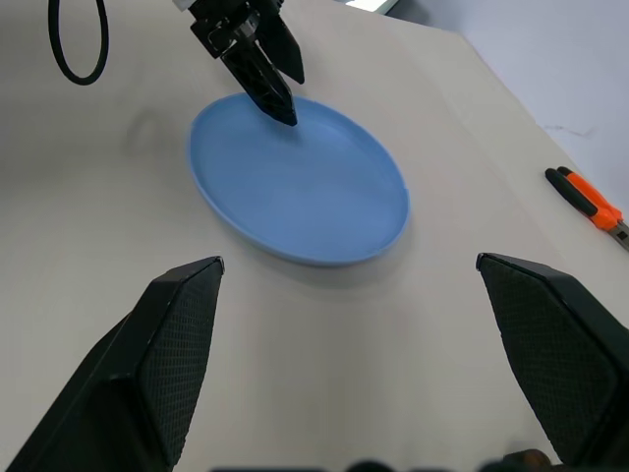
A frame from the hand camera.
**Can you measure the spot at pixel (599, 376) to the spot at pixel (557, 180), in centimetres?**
48.9 centimetres

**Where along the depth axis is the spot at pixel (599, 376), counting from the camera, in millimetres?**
62 millimetres

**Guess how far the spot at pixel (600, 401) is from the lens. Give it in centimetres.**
6.2 centimetres

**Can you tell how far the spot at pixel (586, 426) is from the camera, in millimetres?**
65 millimetres

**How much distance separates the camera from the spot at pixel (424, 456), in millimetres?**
215 millimetres

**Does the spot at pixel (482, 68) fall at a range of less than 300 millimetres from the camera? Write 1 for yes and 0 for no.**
0

